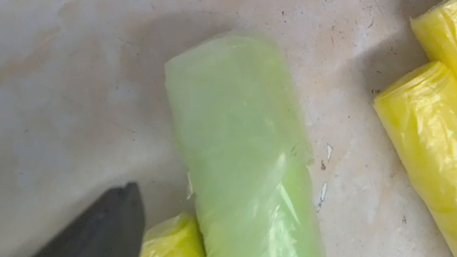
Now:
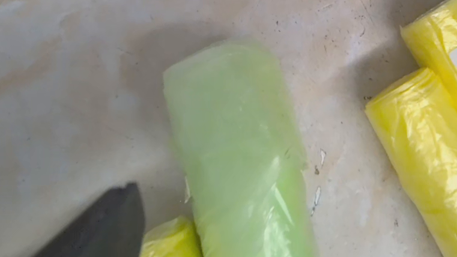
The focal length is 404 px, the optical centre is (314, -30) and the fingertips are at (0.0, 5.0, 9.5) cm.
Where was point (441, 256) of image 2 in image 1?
[451, 255]
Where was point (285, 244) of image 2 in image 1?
[291, 243]
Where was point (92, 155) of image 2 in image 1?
[92, 147]
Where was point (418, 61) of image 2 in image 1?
[429, 54]
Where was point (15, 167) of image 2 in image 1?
[13, 159]
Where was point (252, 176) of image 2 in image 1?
[257, 174]
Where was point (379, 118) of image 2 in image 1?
[388, 113]
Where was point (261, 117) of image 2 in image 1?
[266, 112]
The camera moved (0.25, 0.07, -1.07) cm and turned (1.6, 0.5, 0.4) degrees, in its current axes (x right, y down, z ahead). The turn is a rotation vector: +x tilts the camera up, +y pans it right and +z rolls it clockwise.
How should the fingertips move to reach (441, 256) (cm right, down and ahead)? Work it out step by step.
Match in image 1: (451, 255)
Lens distortion: small, but non-square pixels can throw off triangulation
Depth ≈ 25.5 cm
Right of the camera ≈ 8.0 cm
Down from the camera ≈ 16.8 cm
Offset = (right, down, depth) - fingertips = (8.0, 16.8, 25.5) - (0.0, 5.0, 9.5) = (8.0, 11.8, 16.0) cm
If I closed now, would that point be between the fingertips? no
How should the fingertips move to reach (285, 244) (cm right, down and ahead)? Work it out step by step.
Match in image 1: (291, 243)
Lens distortion: small, but non-square pixels can throw off triangulation
Depth ≈ 19.5 cm
Right of the camera ≈ -1.4 cm
Down from the camera ≈ 12.3 cm
Offset = (right, down, depth) - fingertips = (-1.4, 12.3, 19.5) - (0.0, 5.0, 9.5) = (-1.4, 7.3, 10.0) cm
If I closed now, would that point be between the fingertips? no
